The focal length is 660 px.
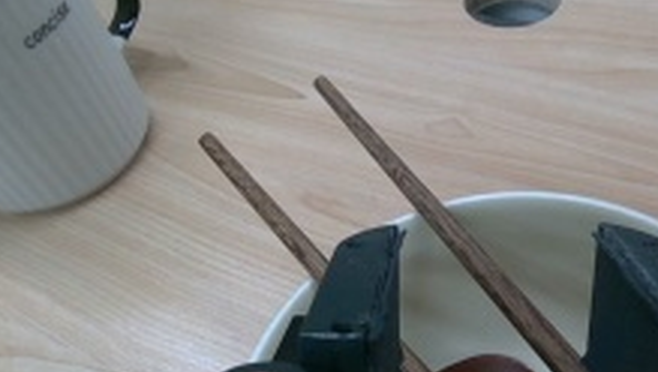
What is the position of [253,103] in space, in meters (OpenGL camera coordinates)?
(-0.033, 0.038, -0.320)

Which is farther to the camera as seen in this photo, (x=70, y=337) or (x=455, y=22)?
(x=455, y=22)

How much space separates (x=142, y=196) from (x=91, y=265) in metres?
0.036

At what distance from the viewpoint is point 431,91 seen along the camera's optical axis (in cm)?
29.8

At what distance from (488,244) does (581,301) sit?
31 millimetres

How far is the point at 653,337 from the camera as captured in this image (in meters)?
0.075

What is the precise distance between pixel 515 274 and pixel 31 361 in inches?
7.01

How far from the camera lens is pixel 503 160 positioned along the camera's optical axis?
26.1 centimetres

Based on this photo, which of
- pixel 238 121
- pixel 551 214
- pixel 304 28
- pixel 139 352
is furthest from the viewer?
pixel 304 28

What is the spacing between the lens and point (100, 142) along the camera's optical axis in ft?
0.949

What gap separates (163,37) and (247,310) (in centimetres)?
19.1

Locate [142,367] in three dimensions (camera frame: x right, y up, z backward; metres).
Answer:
(-0.063, -0.063, -0.235)

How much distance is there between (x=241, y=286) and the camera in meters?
0.249

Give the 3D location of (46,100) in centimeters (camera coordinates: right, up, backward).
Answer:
(-10.2, 3.1, -26.5)

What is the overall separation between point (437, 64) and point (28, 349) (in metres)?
0.206

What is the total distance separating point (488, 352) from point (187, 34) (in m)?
0.259

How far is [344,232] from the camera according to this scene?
25.5 cm

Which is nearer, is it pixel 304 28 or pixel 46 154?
pixel 46 154

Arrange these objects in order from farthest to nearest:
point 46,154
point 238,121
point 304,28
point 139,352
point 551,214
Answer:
point 304,28, point 238,121, point 46,154, point 139,352, point 551,214

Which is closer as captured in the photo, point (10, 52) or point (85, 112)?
point (10, 52)

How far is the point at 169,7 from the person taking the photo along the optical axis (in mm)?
396

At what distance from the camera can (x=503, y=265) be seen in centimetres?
16.7

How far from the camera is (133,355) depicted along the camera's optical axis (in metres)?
0.240
